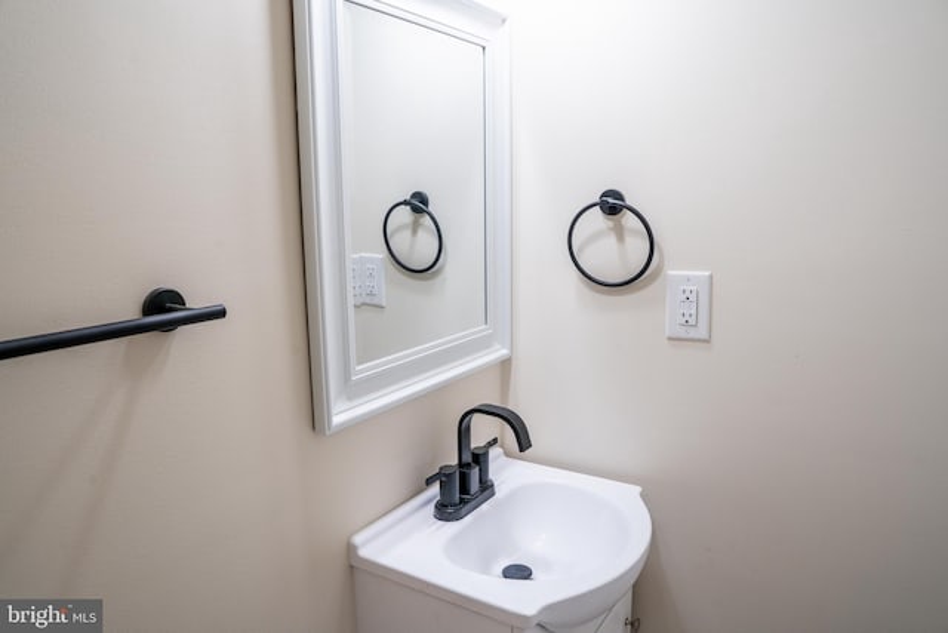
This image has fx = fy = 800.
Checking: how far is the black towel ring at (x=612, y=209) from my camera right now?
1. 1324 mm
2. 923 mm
1. 1324 mm
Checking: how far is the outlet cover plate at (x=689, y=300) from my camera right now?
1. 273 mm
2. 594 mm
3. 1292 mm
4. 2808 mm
3. 1292 mm
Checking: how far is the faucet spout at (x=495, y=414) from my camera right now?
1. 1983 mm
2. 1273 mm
2. 1273 mm
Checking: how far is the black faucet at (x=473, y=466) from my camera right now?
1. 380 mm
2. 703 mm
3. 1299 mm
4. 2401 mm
3. 1299 mm
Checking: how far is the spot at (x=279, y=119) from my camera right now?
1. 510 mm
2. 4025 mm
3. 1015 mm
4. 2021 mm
3. 1015 mm
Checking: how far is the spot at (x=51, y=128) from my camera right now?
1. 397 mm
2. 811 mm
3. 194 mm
2. 811 mm
